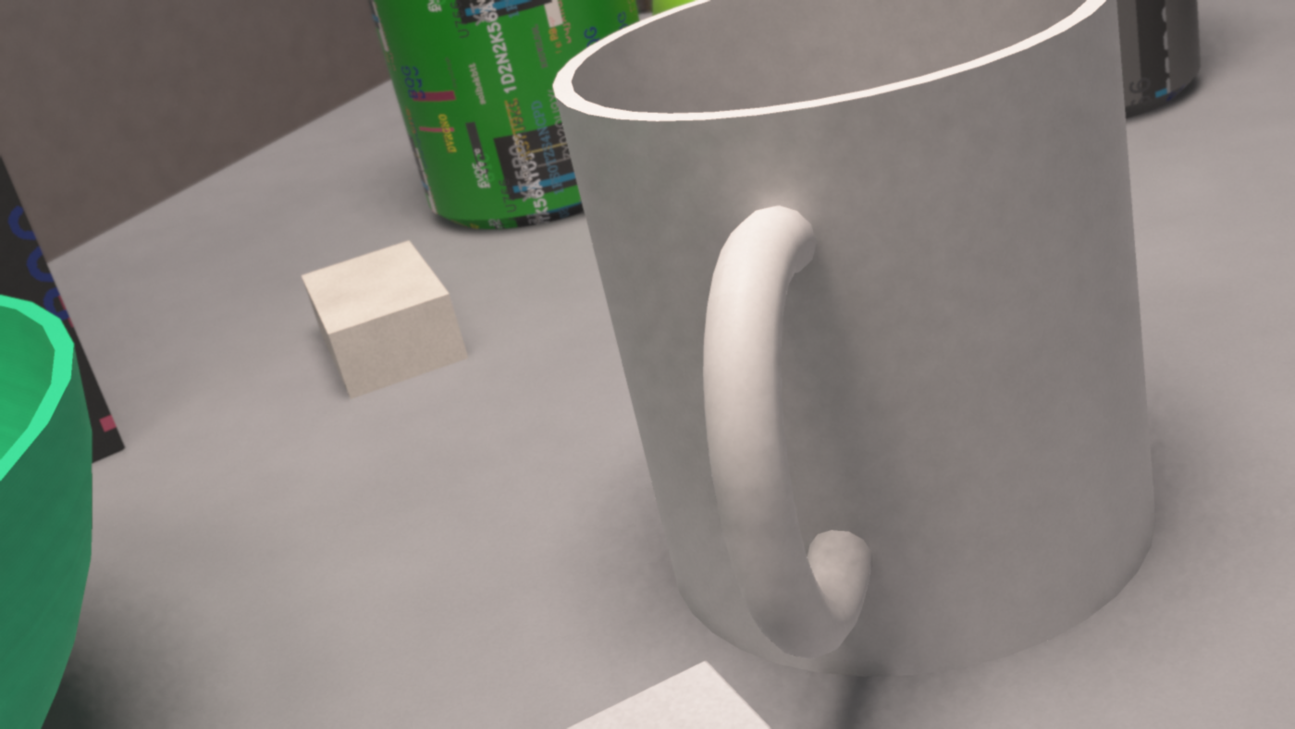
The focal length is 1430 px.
the mug at 892,321 depth (metres): 0.203
lens-to-spot at 66,162 distance (metres): 3.391
distance camera to the block at 384,318 (metres): 0.372
